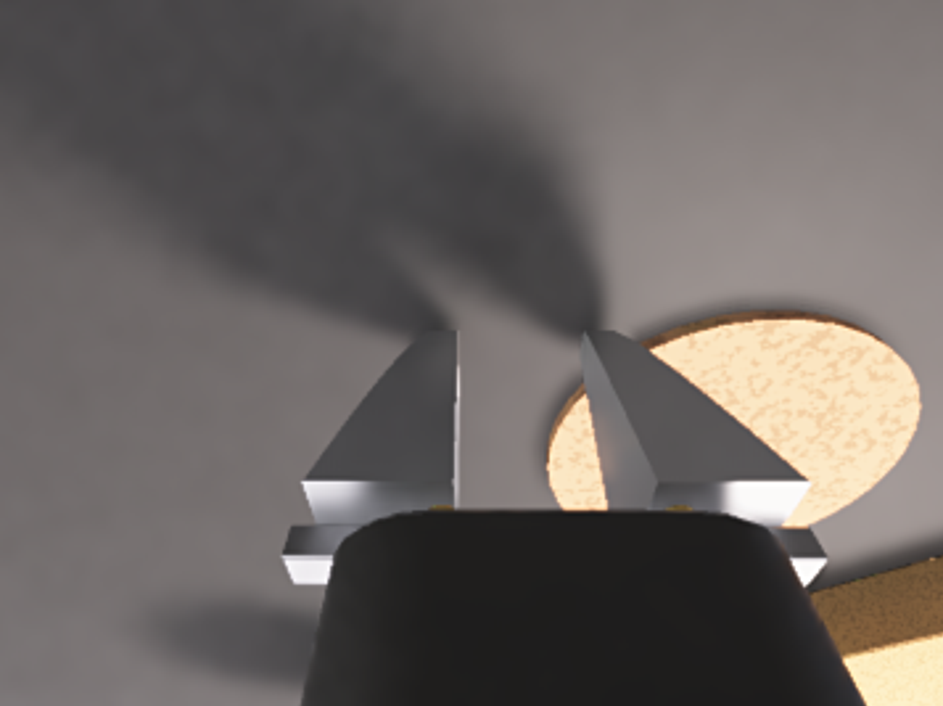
> quick check: the coaster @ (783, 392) left or right of the tool tip
A) left B) right
B) right
> Tell me how far into the scene the coaster sits, measured from the camera.
A) 6.6 cm B) 13.2 cm
B) 13.2 cm
